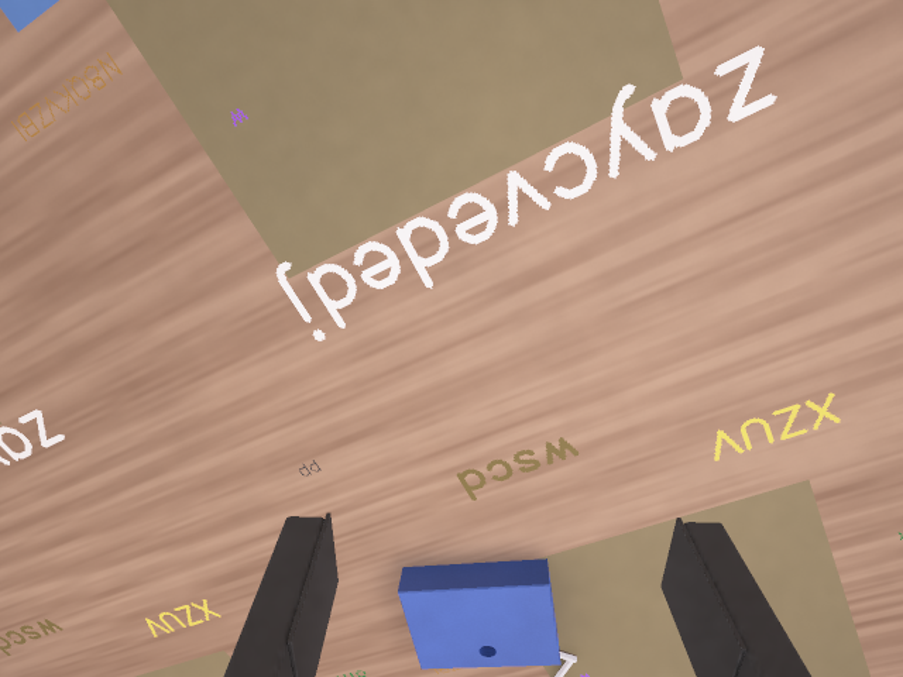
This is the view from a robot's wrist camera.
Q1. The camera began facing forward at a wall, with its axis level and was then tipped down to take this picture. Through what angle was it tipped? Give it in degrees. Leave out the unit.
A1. 64

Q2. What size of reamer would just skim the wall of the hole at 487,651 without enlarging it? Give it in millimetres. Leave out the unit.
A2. 7

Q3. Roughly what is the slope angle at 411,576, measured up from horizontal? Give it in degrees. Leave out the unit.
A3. 90

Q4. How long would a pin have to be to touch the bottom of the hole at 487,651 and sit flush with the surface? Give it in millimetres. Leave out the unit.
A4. 4

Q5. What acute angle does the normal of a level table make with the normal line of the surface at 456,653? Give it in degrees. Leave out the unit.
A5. 0

